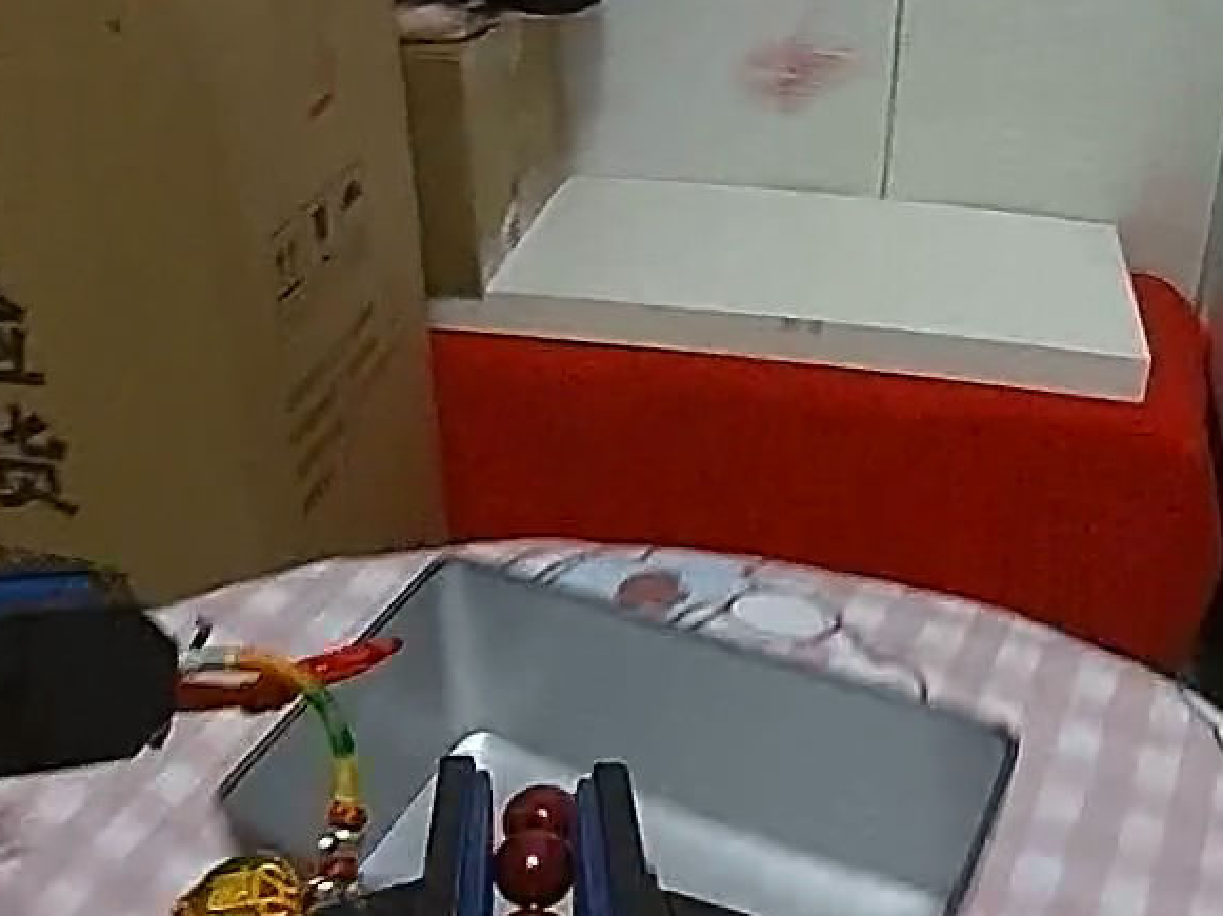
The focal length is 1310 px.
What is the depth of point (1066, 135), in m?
1.275
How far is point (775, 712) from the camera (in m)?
0.284
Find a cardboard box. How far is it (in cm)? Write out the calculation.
Location: (485, 97)
Edge pixels: (483, 20), (483, 289)
Apparent span = 289 - 20 = 269 px
True span ≈ 25.5 cm
Distance = focal length * true span / apparent span = 1310 * 25.5 / 269 = 124.2 cm
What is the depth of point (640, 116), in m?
1.411
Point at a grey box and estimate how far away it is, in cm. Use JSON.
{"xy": [813, 801], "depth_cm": 29.5}
